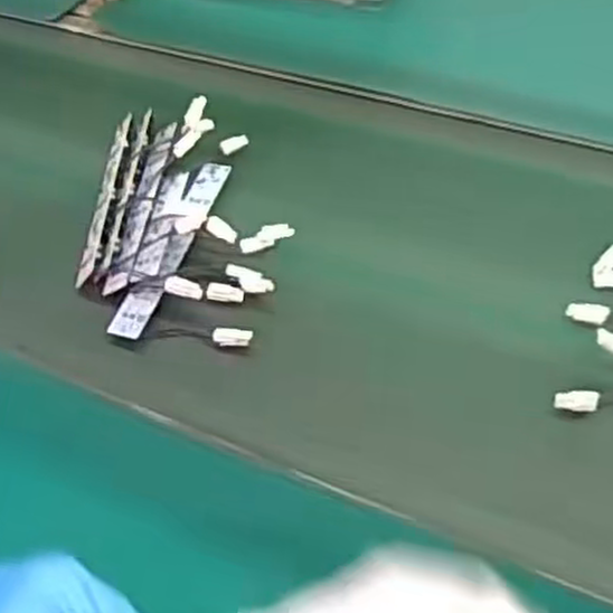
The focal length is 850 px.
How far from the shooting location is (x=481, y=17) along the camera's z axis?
96.0cm

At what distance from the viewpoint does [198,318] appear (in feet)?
2.04

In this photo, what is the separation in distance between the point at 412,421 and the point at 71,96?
38.9 centimetres

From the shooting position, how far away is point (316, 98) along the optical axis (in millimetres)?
825

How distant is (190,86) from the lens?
786mm

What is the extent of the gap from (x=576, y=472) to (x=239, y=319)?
23.2cm

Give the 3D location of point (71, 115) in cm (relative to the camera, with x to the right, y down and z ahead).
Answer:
(-20.4, -16.6, 70.8)

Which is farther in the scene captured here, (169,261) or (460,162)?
(460,162)

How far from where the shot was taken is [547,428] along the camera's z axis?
1.934ft

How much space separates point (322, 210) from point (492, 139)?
0.19 meters

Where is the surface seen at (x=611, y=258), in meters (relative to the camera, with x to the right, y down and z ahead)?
(0.217, -0.039, 0.673)

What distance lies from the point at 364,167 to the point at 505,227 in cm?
12.5

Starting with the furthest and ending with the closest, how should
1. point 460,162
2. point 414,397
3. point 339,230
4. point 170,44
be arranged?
1. point 170,44
2. point 460,162
3. point 339,230
4. point 414,397

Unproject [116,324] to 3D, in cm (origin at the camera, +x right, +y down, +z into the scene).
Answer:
(-13.7, 1.3, 60.7)

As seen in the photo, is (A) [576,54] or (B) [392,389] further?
(A) [576,54]

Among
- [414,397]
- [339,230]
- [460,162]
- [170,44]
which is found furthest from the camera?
[170,44]

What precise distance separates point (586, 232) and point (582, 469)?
0.659ft

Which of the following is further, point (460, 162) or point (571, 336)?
point (460, 162)

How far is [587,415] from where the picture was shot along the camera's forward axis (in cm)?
59.3

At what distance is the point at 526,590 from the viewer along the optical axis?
506 mm

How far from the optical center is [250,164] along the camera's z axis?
28.44 inches

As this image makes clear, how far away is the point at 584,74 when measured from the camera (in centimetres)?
96.3

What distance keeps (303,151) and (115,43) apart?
0.28m
